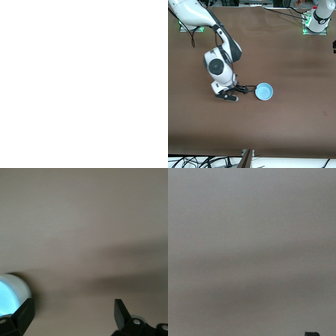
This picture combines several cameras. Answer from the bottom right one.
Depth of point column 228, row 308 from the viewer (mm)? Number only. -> 609
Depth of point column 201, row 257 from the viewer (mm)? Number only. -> 582
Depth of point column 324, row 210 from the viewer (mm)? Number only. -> 564
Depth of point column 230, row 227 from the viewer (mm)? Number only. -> 568
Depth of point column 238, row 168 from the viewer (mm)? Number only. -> 540
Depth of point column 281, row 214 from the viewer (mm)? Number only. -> 564
